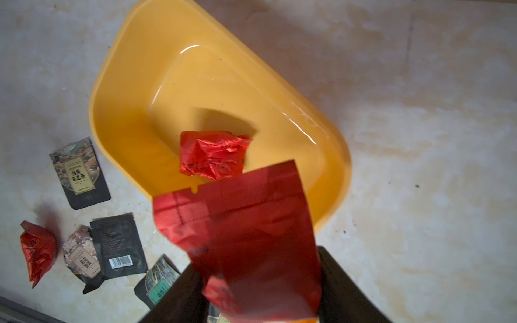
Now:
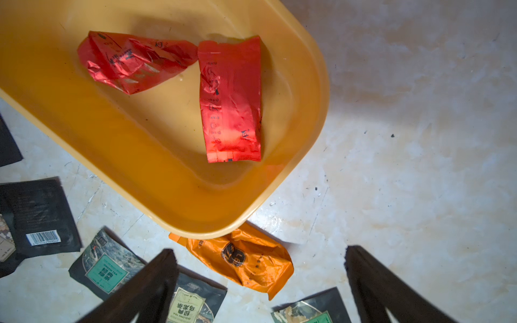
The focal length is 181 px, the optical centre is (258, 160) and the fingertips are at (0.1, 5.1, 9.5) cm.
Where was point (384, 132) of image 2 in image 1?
[409, 182]
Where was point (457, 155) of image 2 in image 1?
[488, 205]
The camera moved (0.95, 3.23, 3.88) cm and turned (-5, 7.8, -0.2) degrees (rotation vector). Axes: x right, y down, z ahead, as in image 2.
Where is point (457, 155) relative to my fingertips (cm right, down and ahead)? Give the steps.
In image 1: (488, 205)
Lens distortion: small, but non-square pixels can throw off triangulation
Depth ≈ 18.7 cm
Right of the camera = (x − centre x) × depth / focal length = (457 − 258) × 18.7 / 181 = 20.6 cm
Down from the camera = (y − centre y) × depth / focal length = (155 − 160) × 18.7 / 181 = -0.5 cm
Offset = (right, down, depth) − fingertips = (20.6, -0.5, 18.7) − (0.1, 5.1, 9.5) = (20.5, -5.6, 9.2) cm
Between the fingers? no
